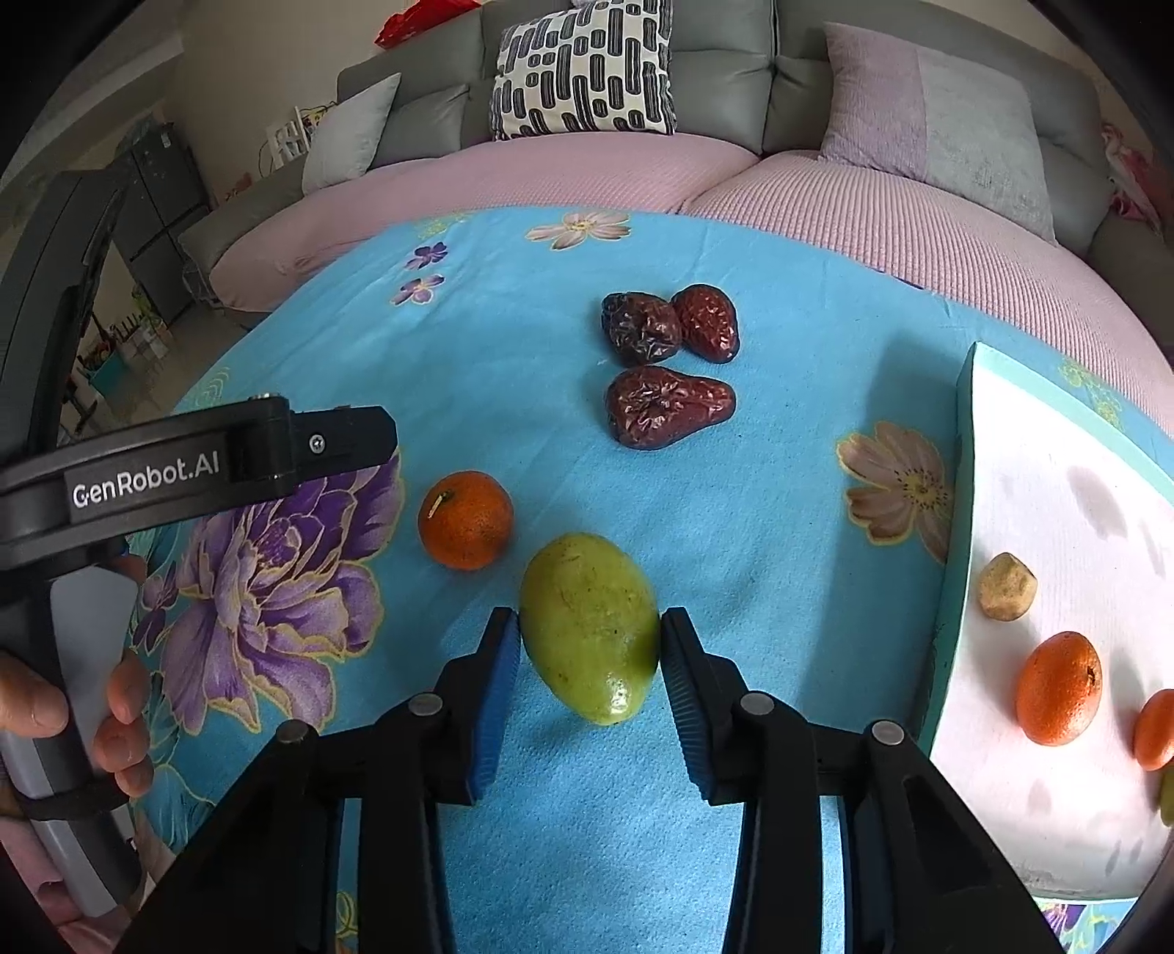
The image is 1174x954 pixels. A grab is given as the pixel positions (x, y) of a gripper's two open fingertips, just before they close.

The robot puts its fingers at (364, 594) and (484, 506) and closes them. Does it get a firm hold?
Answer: No

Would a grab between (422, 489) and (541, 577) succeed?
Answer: Yes

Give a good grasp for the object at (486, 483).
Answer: [[408, 572], [536, 488]]

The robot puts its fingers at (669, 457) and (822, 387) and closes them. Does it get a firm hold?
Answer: No

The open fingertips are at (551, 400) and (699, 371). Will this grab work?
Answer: No

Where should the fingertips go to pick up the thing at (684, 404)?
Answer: [[587, 458], [744, 377]]

